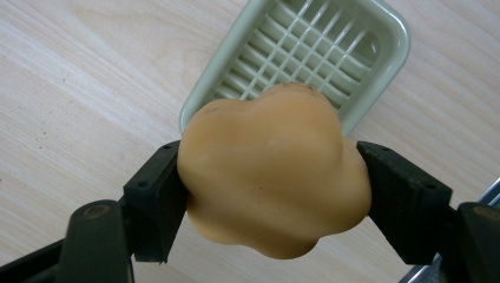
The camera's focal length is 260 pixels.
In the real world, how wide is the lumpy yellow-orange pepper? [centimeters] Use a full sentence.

The lumpy yellow-orange pepper is roughly 5.7cm across.

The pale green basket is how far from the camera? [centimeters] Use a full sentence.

The pale green basket sits 15.1cm from the camera.

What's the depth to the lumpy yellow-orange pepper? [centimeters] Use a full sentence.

Seen from the camera, the lumpy yellow-orange pepper lies at a depth of 7.1cm.

